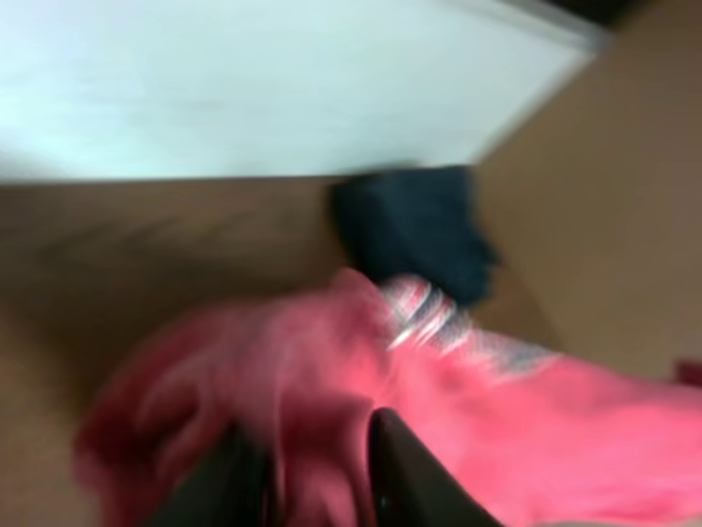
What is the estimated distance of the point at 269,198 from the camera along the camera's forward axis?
0.76m

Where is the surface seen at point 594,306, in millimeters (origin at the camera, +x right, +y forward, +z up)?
(477, 966, -85)

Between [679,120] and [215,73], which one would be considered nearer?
[215,73]

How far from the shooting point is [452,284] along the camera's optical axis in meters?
0.75

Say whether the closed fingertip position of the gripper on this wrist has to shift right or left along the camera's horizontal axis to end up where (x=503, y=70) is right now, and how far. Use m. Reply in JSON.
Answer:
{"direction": "right", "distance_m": 0.267}

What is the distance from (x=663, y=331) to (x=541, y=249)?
0.26m

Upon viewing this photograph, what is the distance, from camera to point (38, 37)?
40.6 cm

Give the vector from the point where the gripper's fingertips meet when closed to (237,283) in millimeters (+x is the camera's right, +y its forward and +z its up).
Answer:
(-148, 548, 7)

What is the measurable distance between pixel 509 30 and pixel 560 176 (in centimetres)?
35.3

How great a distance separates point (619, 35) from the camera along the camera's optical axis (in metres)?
0.87

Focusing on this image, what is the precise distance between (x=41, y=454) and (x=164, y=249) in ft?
0.90

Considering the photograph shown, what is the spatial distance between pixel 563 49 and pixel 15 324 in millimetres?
930

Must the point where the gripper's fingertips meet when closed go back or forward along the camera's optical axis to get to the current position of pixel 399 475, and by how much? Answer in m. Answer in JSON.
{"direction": "back", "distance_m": 0.029}

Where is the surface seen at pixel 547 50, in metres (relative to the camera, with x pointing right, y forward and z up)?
(0.336, 0.836, 0.366)

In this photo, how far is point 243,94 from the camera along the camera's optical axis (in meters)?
0.59

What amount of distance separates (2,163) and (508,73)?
2.549ft

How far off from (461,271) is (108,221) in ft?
1.73

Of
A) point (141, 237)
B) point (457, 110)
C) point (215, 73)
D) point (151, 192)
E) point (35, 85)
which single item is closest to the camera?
point (35, 85)

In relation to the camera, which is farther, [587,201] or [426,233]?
[587,201]

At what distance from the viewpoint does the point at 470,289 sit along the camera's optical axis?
78.8cm

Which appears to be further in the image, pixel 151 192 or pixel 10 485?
pixel 151 192

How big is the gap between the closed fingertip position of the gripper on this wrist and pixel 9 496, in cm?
45.3

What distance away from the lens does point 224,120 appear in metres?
0.61

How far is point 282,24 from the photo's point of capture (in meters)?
0.52

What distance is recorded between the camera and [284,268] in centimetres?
70.4

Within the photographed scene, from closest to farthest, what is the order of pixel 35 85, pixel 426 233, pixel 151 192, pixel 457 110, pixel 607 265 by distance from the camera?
pixel 35 85 < pixel 151 192 < pixel 426 233 < pixel 457 110 < pixel 607 265

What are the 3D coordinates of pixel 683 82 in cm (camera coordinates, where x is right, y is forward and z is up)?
(54.2, 80.9, 29.5)
